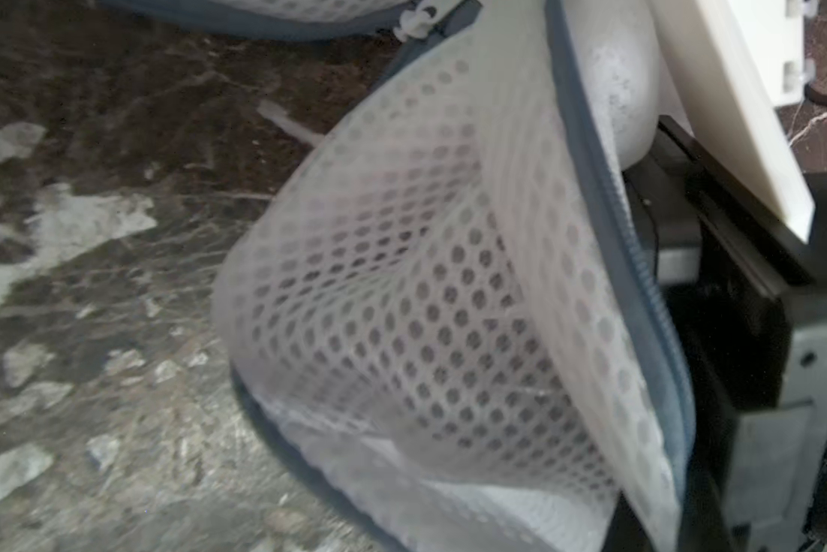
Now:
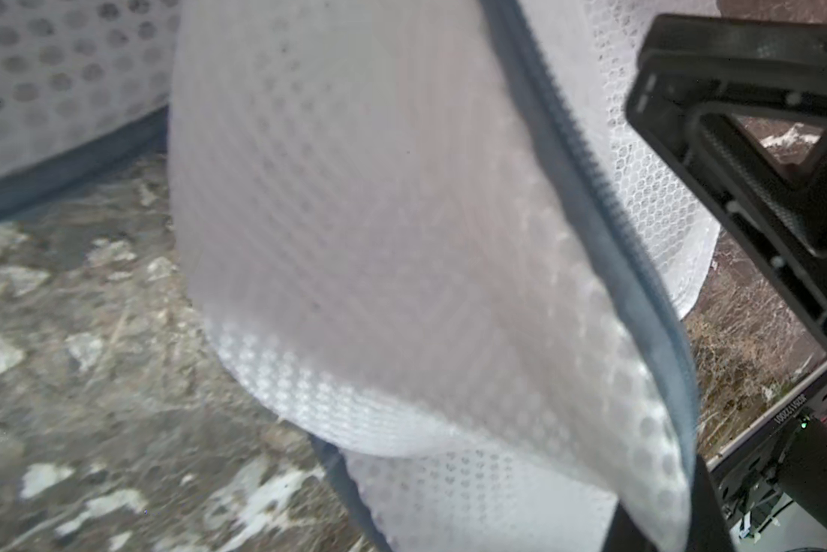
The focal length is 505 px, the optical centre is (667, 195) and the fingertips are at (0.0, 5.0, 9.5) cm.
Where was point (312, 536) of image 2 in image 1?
out of view
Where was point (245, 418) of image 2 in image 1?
[249, 503]
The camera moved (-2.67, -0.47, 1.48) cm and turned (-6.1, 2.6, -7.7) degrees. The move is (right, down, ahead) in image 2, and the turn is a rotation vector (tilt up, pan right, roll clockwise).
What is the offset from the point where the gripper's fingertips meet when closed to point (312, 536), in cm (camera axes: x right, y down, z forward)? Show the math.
Same point in image 1: out of view, so can't triangulate
Estimated depth ≈ 16.4 cm
Right of the camera ≈ -11.6 cm
Down from the camera ≈ 10.4 cm
Offset = (right, down, depth) − fingertips = (-11.6, 10.4, 16.4) − (0.0, 5.0, 9.5) = (-11.6, 5.4, 6.9) cm
Between the fingers? no
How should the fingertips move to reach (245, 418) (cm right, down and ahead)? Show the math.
Same point in image 1: (249, 503)
Lens distortion: small
Without the rotation = (249, 503) rotated by (6.1, -2.6, 7.7) degrees = (198, 386)
Parallax in x = 198 − 245 = -47 px
Pixels from centre = 198 − 667 = -469 px
Depth = (focal length × move right − pixels from centre × move ahead) ÷ parallax = (505 × (-2.67) − (-469) × 1.48) ÷ (-47) = (-1348.35 − (-694.12)) ÷ (-47) = -654.23 ÷ (-47) = 13.9 cm
Right of the camera ≈ -11.6 cm
Down from the camera ≈ 5.8 cm
Offset = (right, down, depth) − fingertips = (-11.6, 5.8, 13.9) − (0.0, 5.0, 9.5) = (-11.6, 0.8, 4.4) cm
Between the fingers? no
